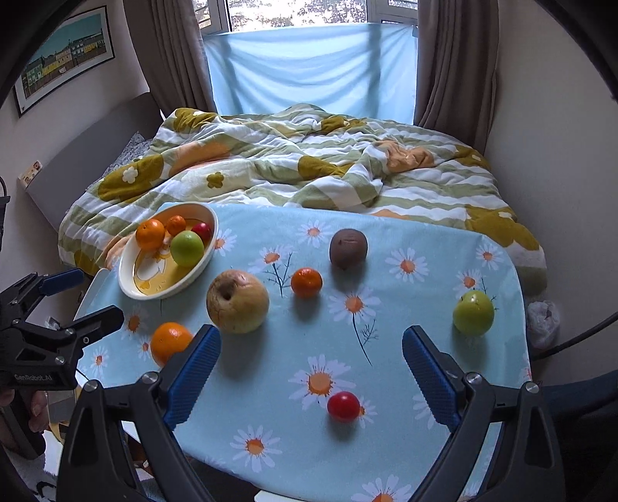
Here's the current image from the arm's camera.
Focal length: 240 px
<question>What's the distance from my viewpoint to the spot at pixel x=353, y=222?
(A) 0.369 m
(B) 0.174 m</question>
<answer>(A) 0.369 m</answer>
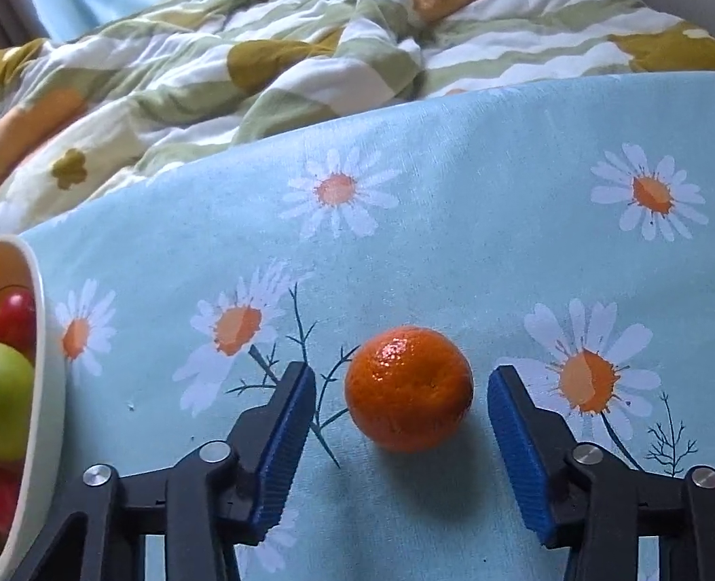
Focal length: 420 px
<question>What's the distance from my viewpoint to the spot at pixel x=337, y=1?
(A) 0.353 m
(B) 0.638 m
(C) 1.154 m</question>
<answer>(B) 0.638 m</answer>
